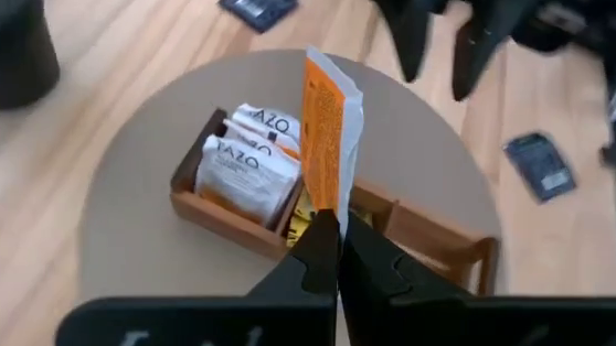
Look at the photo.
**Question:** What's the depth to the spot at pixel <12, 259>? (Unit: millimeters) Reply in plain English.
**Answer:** Relative to the camera, the spot at pixel <12, 259> sits at a depth of 257 mm.

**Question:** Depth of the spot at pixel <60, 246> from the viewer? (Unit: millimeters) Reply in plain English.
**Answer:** The spot at pixel <60, 246> appears at a camera distance of 267 mm.

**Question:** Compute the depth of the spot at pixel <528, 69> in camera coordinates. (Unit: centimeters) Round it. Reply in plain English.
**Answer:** The spot at pixel <528, 69> has a depth from the camera of 47 cm.

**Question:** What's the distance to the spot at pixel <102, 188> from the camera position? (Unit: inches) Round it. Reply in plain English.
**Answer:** The depth of the spot at pixel <102, 188> is 11 in.

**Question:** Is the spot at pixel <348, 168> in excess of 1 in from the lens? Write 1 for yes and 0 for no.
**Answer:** 1

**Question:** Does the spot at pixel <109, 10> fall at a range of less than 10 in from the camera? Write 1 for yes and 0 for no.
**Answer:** 0

